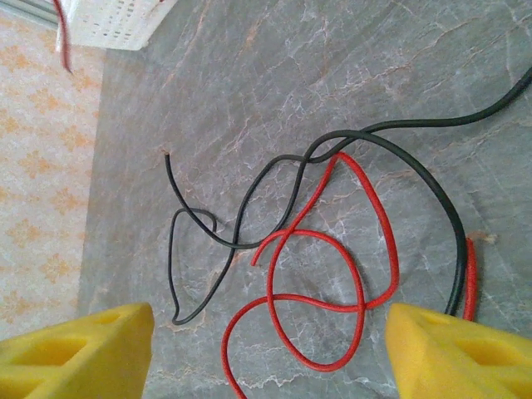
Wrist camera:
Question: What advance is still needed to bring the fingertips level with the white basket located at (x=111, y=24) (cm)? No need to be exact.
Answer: 39 cm

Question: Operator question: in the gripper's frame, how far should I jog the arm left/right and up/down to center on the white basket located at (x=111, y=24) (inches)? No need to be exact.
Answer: left 8 in, then up 4 in

